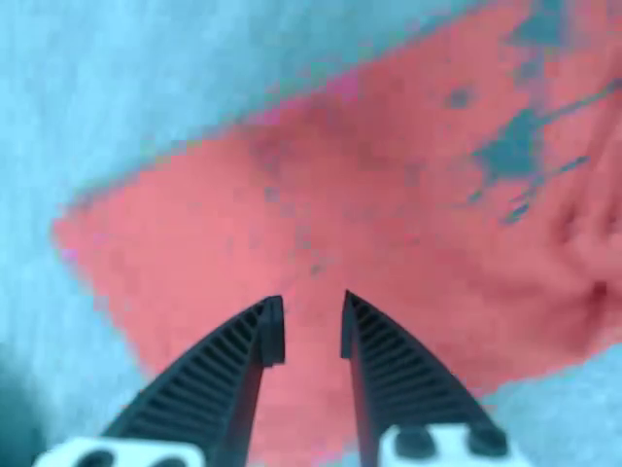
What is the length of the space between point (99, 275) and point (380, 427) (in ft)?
0.497

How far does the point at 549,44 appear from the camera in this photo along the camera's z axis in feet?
0.540

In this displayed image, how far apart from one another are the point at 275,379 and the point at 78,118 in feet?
0.452

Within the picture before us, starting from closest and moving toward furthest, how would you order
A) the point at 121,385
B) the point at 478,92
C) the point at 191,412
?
1. the point at 191,412
2. the point at 478,92
3. the point at 121,385

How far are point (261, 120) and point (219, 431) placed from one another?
0.125 meters

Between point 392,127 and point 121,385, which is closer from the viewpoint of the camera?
point 392,127

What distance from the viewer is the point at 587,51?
0.164 meters

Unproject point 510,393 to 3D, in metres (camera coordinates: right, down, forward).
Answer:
(0.087, 0.069, 0.190)

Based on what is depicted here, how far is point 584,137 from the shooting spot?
0.555ft

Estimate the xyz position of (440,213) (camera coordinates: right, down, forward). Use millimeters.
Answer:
(53, -8, 177)

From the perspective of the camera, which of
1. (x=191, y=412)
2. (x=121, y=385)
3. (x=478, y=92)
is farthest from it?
(x=121, y=385)

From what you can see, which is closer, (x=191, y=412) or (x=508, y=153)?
(x=191, y=412)

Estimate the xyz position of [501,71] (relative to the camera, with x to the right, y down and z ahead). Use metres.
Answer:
(0.073, -0.062, 0.167)

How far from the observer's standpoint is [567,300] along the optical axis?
18.1 cm

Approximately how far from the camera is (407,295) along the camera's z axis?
184mm

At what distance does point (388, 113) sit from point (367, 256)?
5.8cm

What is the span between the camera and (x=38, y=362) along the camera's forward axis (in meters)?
0.199

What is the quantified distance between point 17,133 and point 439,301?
7.42 inches

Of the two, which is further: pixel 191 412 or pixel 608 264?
pixel 608 264

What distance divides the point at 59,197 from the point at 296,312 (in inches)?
4.38

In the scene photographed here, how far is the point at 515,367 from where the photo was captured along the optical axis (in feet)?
0.615

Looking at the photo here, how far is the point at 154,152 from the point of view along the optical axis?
180mm

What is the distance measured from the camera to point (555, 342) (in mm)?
184
